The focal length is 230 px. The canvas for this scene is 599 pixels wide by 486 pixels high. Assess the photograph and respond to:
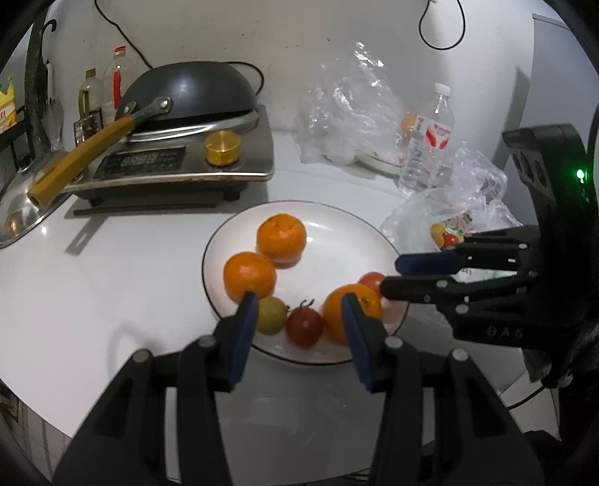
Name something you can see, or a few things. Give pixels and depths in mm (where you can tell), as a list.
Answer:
- induction cooker [180, 165]: 217 mm
- water bottle [431, 142]
- black wok [187, 94]: 273 mm

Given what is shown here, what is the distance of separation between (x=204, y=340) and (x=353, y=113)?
0.383m

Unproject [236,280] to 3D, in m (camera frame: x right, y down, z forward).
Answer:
(-0.043, 0.027, 0.154)

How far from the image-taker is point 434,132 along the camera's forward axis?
30.4 centimetres

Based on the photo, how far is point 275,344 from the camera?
139 millimetres

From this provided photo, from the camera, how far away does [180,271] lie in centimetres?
19.6

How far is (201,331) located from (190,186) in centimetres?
17.4

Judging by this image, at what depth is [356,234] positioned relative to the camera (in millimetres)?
240

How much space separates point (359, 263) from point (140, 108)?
38.6cm

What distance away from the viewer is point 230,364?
0.228 ft

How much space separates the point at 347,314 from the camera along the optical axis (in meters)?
0.105

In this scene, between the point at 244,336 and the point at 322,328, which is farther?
the point at 322,328

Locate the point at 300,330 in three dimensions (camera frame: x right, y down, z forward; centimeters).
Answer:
(0.2, 5.8, 14.2)

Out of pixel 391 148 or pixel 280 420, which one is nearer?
pixel 280 420

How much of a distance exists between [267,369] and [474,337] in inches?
5.18

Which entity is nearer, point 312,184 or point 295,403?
point 295,403

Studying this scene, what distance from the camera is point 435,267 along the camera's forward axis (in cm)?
15.5

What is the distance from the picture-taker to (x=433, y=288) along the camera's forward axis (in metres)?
0.120
